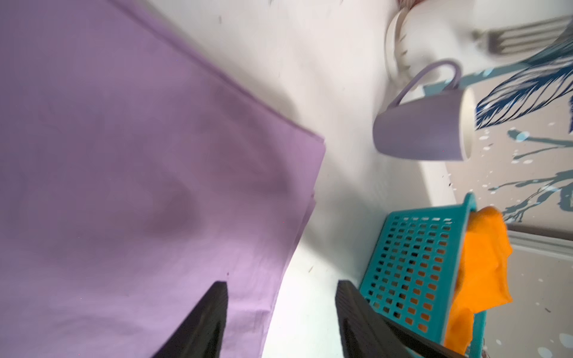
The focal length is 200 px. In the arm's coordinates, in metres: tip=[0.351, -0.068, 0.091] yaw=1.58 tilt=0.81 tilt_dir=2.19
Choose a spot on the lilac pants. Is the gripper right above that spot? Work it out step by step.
Lilac pants: pixel (124, 155)
Where the gripper would land: (216, 241)
Error right in the picture ≈ -0.055 m
Error up in the picture ≈ 0.062 m
Picture right, in the arm's axes = (cos(yaw), sin(yaw)) = (cos(1.58), sin(1.58)) = (-0.009, 1.000)
Picture up, in the arm's axes = (-sin(yaw), cos(yaw)) = (-1.000, -0.009)
Move = error right · picture right + error up · picture up = -0.055 · (-0.009, 1.000) + 0.062 · (-1.000, -0.009) = (-0.062, -0.056) m
Goal = tip + move = (0.351, -0.068) + (-0.062, -0.056) = (0.289, -0.124) m
Length of the move = √((-0.062)² + (-0.056)²) = 0.084 m
Lined up (within 0.02 m)? 0.084 ≥ 0.02, so no
